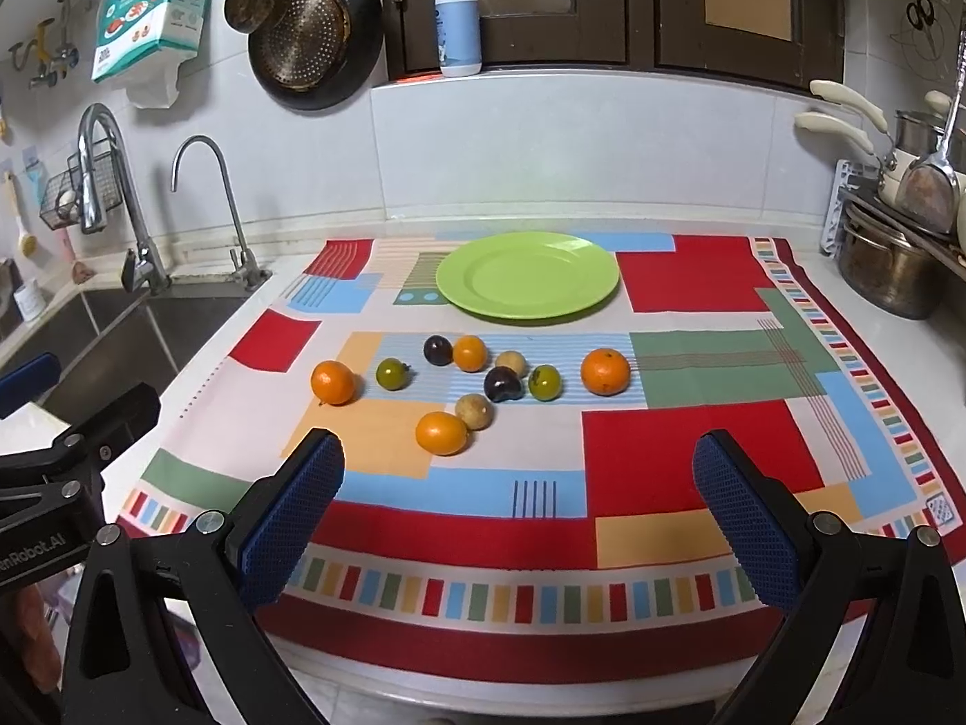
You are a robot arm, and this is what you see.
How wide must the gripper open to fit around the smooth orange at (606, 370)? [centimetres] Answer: 4.1 centimetres
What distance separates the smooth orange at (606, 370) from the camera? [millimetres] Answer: 333 millimetres
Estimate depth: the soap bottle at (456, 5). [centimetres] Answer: 45.7 centimetres
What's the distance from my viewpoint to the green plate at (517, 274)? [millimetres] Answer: 529 millimetres
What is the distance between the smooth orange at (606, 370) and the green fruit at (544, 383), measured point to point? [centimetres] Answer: 5.0 centimetres
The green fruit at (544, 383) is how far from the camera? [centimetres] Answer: 33.4 centimetres
